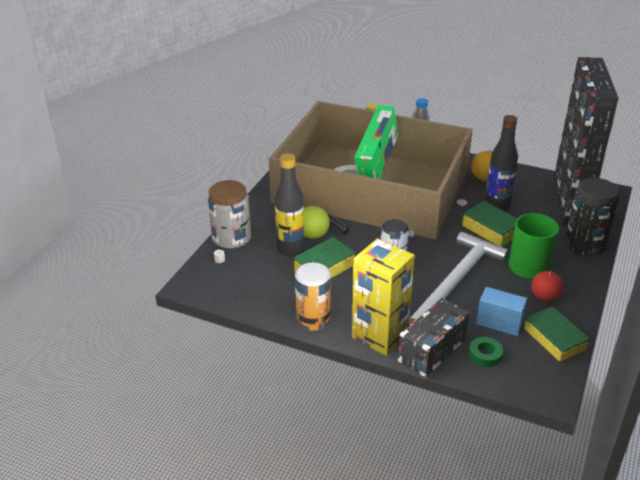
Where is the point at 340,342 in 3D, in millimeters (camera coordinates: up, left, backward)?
(-194, -39, -1533)

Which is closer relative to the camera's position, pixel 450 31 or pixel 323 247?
pixel 323 247

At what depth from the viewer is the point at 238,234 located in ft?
5.714

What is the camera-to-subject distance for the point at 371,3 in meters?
4.837

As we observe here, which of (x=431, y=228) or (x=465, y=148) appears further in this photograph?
(x=465, y=148)

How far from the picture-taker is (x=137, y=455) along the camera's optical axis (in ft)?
7.276

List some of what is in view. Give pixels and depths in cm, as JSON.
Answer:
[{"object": "sponge", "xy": [490, 223], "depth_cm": 177.1}, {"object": "box", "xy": [433, 337], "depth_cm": 144.2}]

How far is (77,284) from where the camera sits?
9.166 ft

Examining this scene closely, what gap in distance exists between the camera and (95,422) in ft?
7.580

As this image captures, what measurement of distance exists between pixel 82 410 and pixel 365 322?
1201 mm

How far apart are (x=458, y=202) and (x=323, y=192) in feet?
1.065

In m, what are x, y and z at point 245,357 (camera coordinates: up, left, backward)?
(-0.365, 0.231, -2.511)

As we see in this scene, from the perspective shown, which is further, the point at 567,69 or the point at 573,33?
the point at 573,33

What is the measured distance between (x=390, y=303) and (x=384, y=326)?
0.196 ft

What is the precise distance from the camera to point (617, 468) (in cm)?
137.7

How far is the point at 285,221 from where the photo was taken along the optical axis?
5.532 feet

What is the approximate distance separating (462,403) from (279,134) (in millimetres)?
1675

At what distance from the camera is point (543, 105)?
3.806 metres
